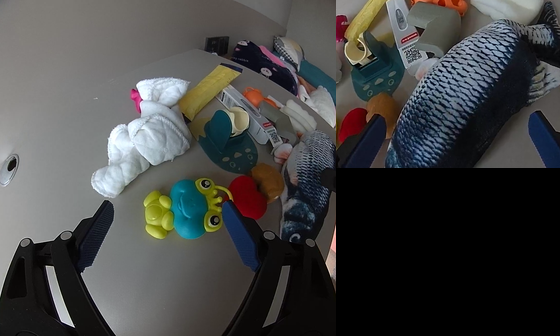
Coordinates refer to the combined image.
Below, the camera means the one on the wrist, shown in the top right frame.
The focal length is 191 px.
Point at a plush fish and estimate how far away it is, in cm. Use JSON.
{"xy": [466, 97], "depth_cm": 12.5}
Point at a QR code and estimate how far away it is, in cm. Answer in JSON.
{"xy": [413, 55], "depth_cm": 19.3}
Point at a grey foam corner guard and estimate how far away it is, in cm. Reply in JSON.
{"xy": [435, 28], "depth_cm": 19.1}
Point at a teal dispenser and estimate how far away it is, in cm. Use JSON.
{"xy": [373, 69], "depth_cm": 21.5}
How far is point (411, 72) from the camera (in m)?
0.196
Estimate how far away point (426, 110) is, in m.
0.130
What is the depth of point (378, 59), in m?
0.209
